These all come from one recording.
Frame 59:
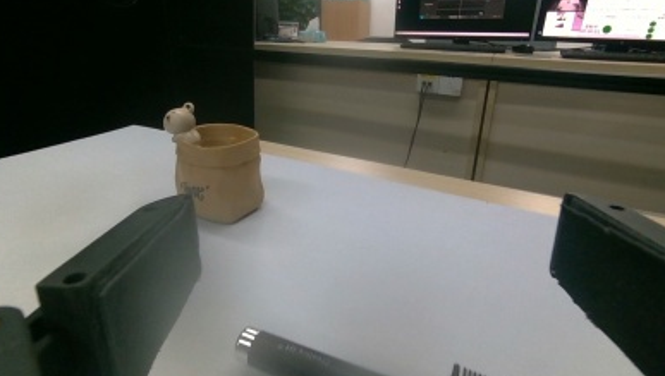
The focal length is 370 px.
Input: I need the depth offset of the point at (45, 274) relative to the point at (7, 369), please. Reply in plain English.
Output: The point at (45, 274) is farther by 23.9 cm.
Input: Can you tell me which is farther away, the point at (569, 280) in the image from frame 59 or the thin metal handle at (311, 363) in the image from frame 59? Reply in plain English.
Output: My answer is the thin metal handle at (311, 363) in the image from frame 59.
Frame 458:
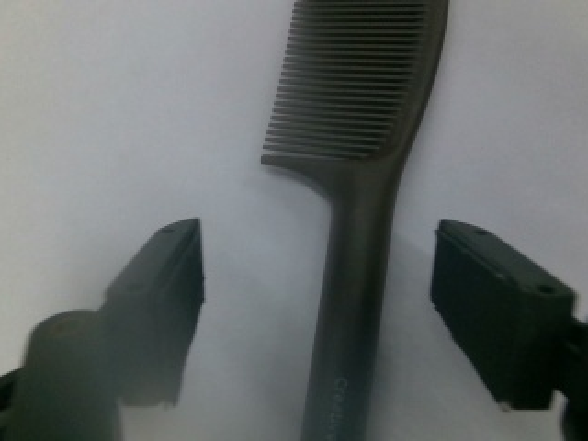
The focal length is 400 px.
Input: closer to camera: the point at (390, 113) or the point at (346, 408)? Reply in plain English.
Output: The point at (346, 408), I think.
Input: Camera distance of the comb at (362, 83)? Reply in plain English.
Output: Estimated at 13.4 cm.
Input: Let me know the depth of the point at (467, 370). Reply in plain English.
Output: Roughly 12.6 cm.
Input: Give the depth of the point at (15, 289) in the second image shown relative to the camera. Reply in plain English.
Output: The point at (15, 289) in the second image shown sits about 15.3 cm away.
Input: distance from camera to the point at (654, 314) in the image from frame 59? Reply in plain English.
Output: It's about 6.4 cm away.
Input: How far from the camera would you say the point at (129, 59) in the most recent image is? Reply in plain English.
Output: I'd estimate 15.3 cm.
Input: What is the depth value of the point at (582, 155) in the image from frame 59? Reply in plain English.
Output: Roughly 125.9 cm from the viewpoint.
